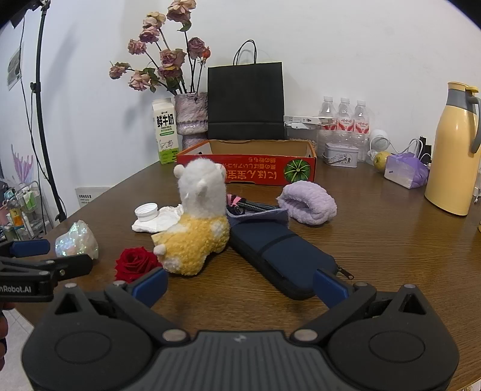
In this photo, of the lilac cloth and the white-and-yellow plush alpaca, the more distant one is the lilac cloth.
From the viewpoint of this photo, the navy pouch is 233 mm away.
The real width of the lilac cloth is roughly 93 mm.
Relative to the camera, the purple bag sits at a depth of 476 mm.
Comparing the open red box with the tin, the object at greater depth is the tin.
